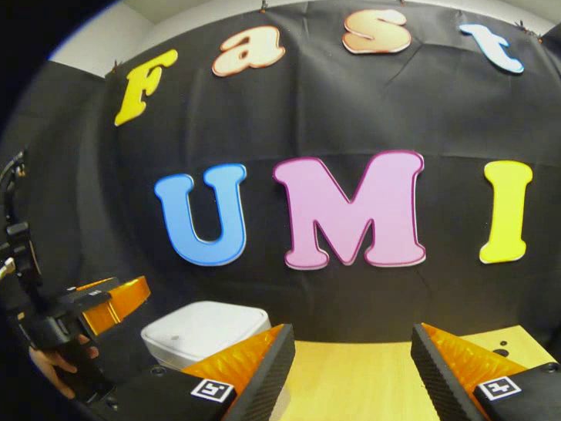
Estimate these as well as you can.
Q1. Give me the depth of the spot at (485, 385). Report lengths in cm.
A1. 4.1

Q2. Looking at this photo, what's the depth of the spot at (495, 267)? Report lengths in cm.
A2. 45.4

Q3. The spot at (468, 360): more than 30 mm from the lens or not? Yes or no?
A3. Yes

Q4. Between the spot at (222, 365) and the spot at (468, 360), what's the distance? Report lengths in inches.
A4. 4.6

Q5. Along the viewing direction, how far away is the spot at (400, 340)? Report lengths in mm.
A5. 593

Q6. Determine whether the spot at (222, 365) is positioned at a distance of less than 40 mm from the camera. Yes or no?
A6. No

